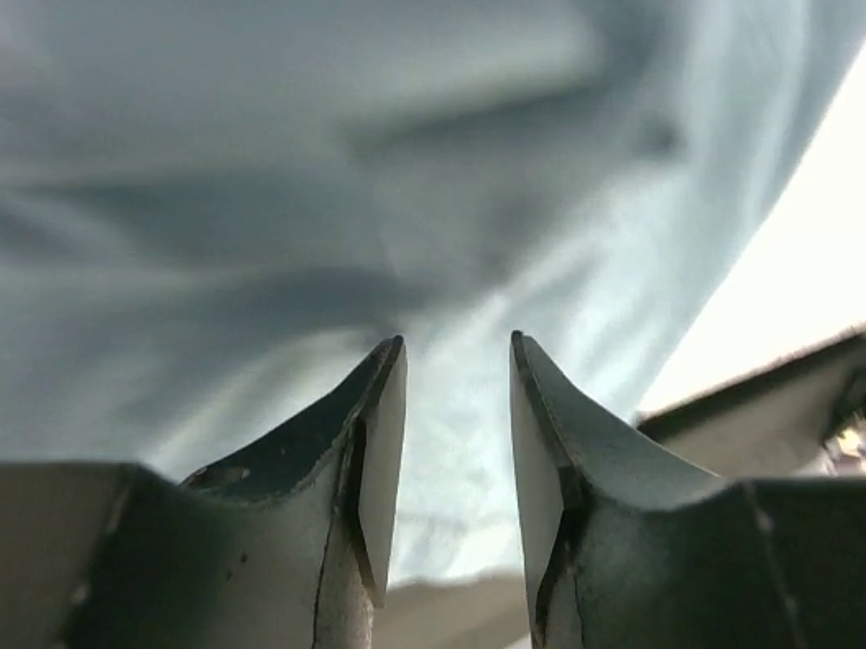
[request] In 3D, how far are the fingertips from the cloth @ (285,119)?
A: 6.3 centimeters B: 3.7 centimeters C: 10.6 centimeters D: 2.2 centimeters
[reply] A
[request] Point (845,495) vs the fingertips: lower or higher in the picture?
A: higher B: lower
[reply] B
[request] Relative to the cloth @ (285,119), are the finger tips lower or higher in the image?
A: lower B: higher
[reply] A
